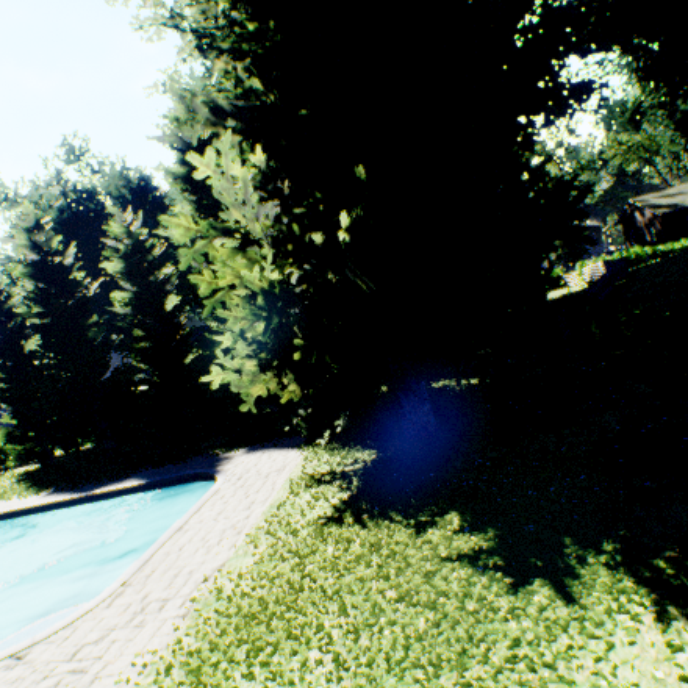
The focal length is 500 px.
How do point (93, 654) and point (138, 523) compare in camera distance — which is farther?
point (138, 523)

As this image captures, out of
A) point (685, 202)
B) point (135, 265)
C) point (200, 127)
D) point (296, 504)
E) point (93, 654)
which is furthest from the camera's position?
point (685, 202)

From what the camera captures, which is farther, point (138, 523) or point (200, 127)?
point (138, 523)

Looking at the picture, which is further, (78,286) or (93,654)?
(78,286)

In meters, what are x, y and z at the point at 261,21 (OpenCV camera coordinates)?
(-2.08, -7.91, 12.92)

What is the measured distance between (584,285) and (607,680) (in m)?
45.3

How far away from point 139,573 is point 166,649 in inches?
138

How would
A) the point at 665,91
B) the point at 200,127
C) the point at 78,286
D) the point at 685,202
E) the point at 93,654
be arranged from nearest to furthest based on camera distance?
the point at 93,654, the point at 200,127, the point at 78,286, the point at 665,91, the point at 685,202

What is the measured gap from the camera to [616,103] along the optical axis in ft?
152

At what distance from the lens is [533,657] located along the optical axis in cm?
567

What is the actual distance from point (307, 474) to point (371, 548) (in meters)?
5.58

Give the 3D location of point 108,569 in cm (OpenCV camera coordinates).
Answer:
(-826, 795, 1652)

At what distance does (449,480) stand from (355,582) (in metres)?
3.98

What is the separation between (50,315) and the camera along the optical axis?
2641 cm

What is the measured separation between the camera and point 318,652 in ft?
21.6

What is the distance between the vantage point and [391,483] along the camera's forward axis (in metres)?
11.9

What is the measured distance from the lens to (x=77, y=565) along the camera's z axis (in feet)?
59.1

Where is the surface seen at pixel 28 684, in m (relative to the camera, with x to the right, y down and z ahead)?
(-5.09, 5.51, 7.41)

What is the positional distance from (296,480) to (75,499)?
35.1 feet

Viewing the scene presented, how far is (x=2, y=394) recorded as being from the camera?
27.2 metres

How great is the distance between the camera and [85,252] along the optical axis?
147 feet

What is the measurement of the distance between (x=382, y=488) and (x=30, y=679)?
7.60 m

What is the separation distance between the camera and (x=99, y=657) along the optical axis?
25.2ft
